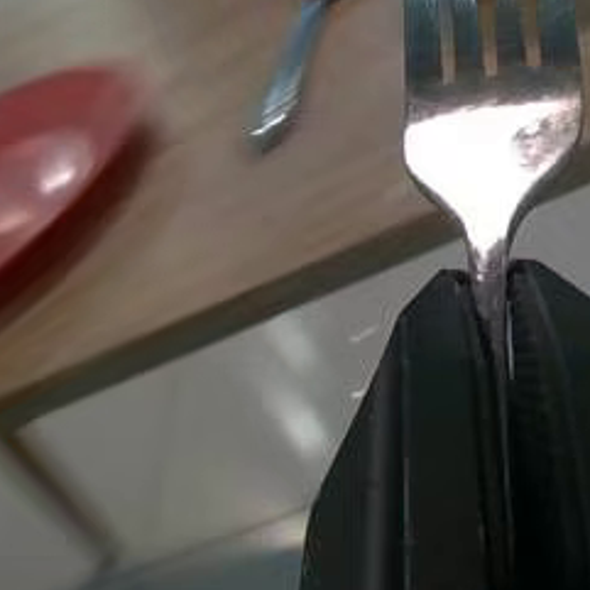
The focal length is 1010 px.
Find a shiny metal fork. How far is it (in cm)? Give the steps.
Pixel: (490, 128)
Edges: (407, 94), (581, 94)
Span in pixels = 581 - 407 = 174 px
Physical span ≈ 2.2 cm
Depth = focal length × physical span / span in pixels = 1010 × 2.2 / 174 = 12.8 cm
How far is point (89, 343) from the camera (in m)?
0.335
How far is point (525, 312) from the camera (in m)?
0.092
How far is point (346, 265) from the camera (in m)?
0.313
